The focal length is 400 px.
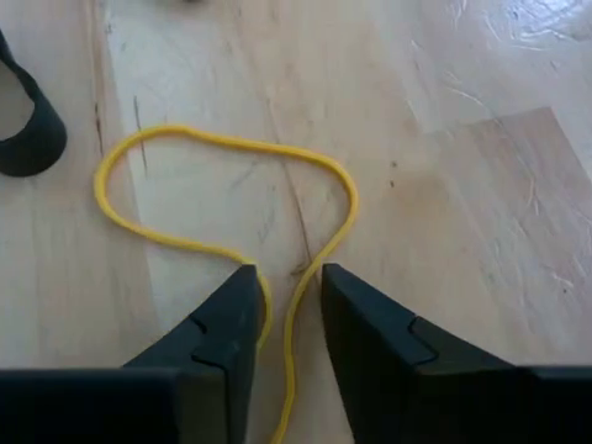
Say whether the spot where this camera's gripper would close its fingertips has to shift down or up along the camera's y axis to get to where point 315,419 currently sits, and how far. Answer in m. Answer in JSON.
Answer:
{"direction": "down", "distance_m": 0.026}

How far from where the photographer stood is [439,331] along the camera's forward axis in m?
0.072

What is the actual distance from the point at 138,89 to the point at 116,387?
0.093 meters

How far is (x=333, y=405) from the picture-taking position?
91 mm

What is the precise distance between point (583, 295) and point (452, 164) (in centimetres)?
4.5

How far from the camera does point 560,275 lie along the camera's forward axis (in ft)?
0.346

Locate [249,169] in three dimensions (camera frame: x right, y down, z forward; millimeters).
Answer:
(-12, -13, 102)

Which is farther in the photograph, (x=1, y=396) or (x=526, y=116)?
(x=526, y=116)

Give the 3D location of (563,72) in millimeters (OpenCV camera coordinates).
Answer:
(76, -43, 121)

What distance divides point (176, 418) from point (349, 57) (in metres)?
0.105

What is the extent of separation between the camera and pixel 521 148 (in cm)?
11.4

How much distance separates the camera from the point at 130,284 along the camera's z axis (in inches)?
3.64

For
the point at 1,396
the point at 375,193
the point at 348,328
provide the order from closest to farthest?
the point at 1,396 < the point at 348,328 < the point at 375,193

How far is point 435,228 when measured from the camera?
10.5 centimetres

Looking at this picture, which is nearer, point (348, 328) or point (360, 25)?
point (348, 328)

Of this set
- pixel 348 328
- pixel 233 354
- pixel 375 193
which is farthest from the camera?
pixel 375 193

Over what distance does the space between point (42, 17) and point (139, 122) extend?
0.047m

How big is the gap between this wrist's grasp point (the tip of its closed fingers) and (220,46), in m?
0.071

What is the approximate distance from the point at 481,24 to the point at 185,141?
94mm

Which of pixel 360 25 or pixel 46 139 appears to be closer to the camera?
pixel 46 139

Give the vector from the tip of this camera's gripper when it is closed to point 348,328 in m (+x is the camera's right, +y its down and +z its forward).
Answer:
(0.010, 0.004, -0.025)

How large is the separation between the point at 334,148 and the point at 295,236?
0.083 feet

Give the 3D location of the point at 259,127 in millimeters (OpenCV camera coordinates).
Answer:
(-10, -25, 105)

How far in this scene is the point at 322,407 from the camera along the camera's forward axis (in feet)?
0.297

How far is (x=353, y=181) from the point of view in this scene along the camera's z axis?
104 millimetres

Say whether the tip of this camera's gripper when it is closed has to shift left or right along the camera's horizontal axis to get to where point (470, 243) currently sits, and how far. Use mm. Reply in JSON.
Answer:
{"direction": "right", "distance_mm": 43}

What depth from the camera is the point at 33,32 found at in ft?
0.351
